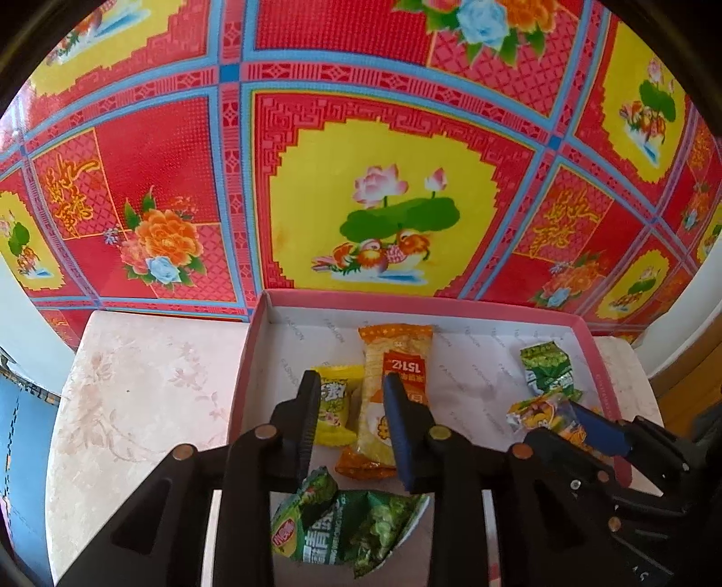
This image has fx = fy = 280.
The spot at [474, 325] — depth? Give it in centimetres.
It's 20.7 centimetres away.
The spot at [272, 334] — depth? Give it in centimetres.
It's 18.3 centimetres away.
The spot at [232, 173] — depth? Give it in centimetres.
It's 11.1 centimetres away.
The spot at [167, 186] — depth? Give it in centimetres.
It's 10.8 centimetres away.
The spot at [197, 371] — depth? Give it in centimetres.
It's 16.2 centimetres away.
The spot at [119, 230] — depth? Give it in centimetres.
It's 11.9 centimetres away.
